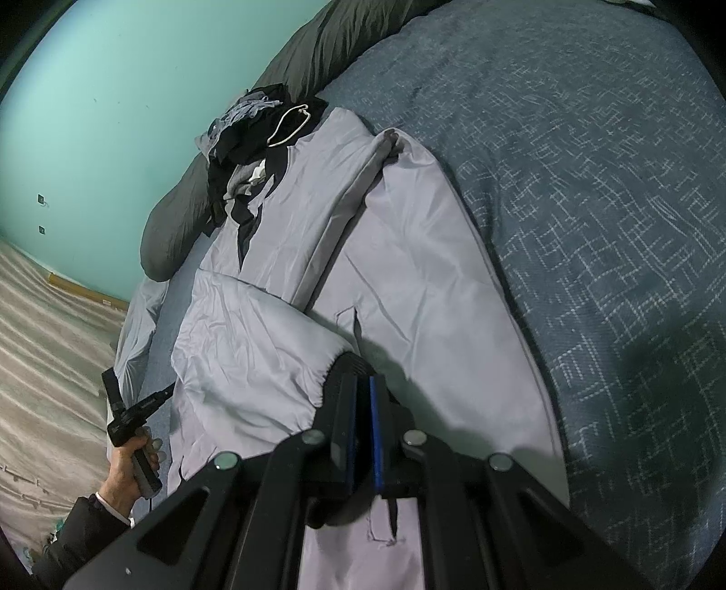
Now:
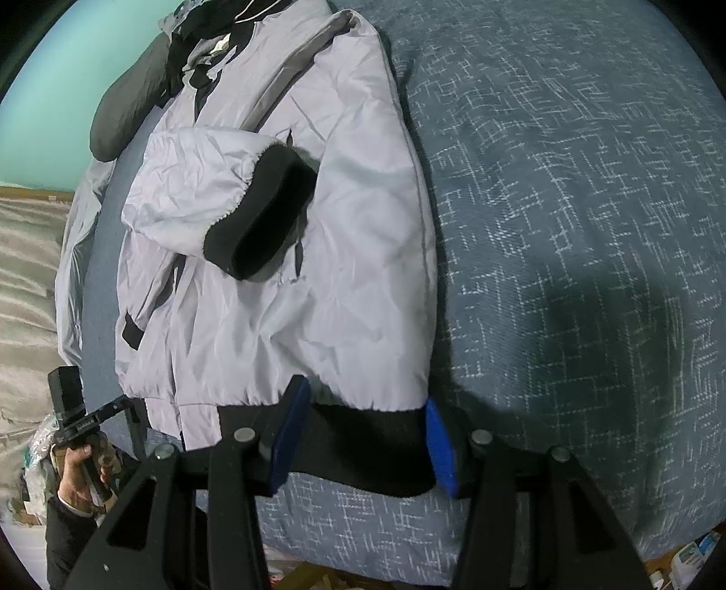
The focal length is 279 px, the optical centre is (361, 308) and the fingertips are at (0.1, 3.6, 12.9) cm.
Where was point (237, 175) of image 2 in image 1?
[300, 390]
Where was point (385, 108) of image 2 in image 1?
[489, 297]
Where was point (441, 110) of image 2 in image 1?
[550, 282]
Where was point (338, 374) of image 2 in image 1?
out of view
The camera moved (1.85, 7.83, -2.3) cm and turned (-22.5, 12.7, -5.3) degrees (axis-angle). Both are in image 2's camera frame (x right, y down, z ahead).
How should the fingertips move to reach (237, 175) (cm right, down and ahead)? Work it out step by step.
Same point in image 1: (300, 390)
Lens distortion: too large to triangulate
Depth ≈ 18.4 cm
Right of the camera ≈ -9.7 cm
Down from the camera ≈ -10.4 cm
From the fingertips = (right, down, depth) - fingertips = (-9.7, -10.4, 18.4) - (0.1, 3.6, 12.9) = (-9.8, -14.0, 5.5) cm
Is that point where the fingertips would close? no
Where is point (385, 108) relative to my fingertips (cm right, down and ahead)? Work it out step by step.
Same point in image 1: (489, 297)
Lens distortion: too large to triangulate
Depth ≈ 14.2 cm
Right of the camera ≈ 1.5 cm
Down from the camera ≈ -12.6 cm
From the fingertips = (right, down, depth) - fingertips = (1.5, -12.6, 14.2) - (0.1, 3.6, 12.9) = (1.4, -16.2, 1.3) cm
Is that point where the fingertips would close? no
